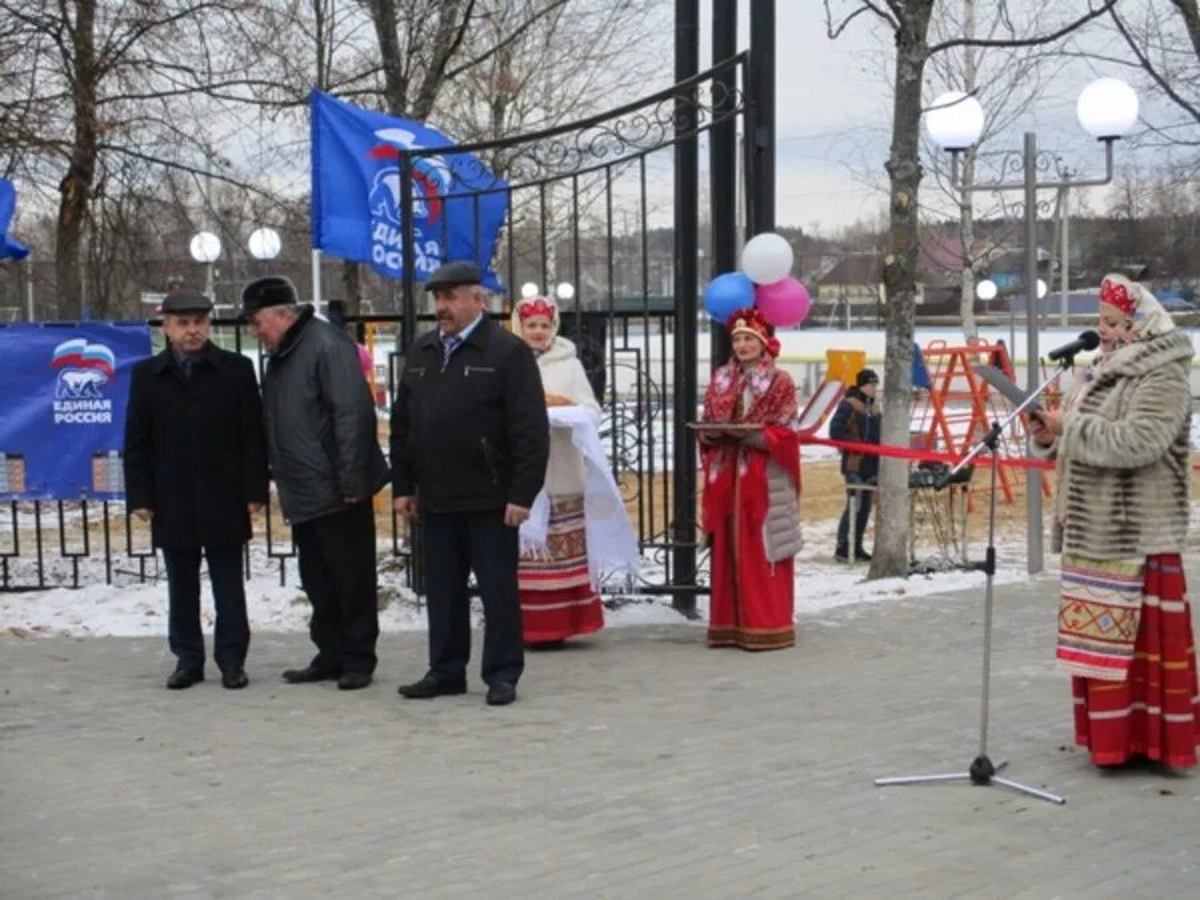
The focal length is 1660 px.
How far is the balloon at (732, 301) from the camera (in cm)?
894.5
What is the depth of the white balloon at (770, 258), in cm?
878.1
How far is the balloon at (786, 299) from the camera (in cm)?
902.3
